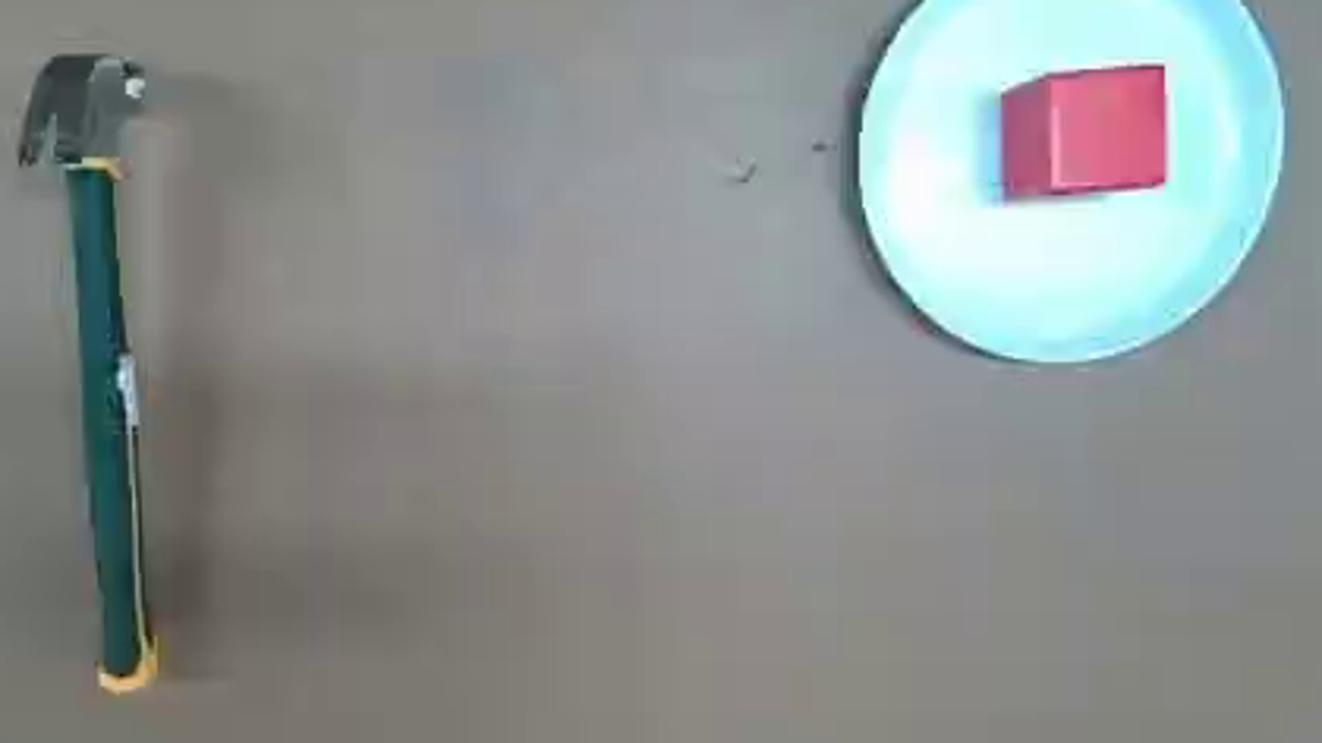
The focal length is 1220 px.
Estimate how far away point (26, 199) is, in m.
0.55
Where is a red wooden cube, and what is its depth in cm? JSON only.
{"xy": [1087, 130], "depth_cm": 49.2}
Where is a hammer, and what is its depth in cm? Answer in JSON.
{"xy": [111, 398], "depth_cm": 52.6}
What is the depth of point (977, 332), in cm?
54.4
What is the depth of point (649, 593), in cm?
57.8
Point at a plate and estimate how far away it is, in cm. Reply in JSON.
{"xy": [993, 259], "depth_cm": 54.5}
